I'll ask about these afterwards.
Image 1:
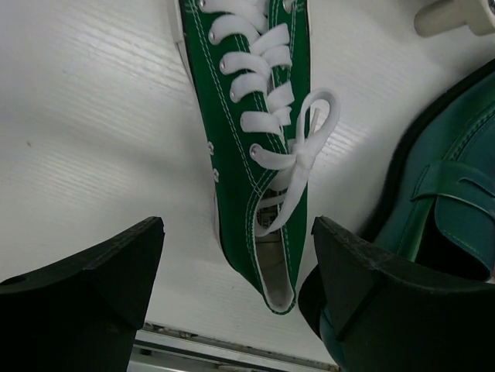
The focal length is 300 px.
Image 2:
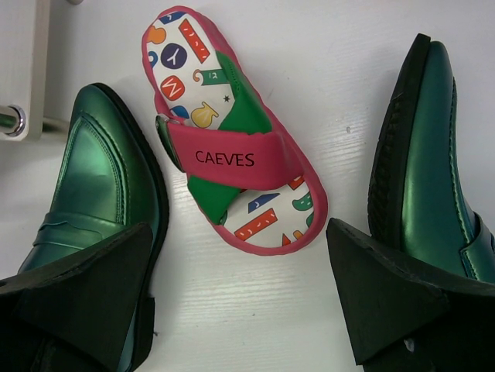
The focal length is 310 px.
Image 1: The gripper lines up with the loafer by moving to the right.
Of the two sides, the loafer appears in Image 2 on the left.
